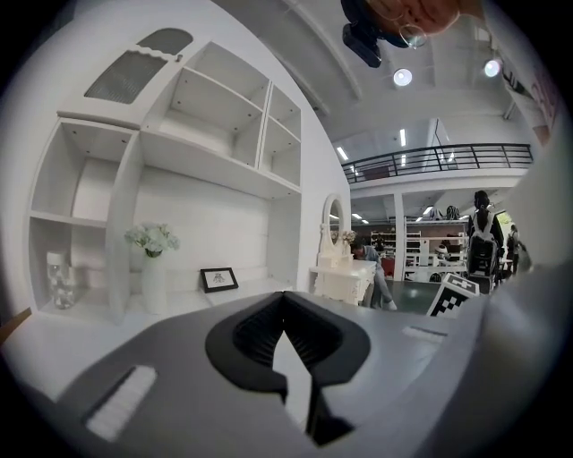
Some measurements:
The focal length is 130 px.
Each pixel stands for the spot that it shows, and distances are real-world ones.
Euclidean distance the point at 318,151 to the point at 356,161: 3.9 m
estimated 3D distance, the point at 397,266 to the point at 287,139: 4.2 m
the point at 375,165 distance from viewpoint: 3.8 m
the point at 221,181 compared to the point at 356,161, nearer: The point at 221,181
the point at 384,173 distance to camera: 3.6 m
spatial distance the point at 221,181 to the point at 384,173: 4.9 m
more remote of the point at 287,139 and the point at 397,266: The point at 397,266
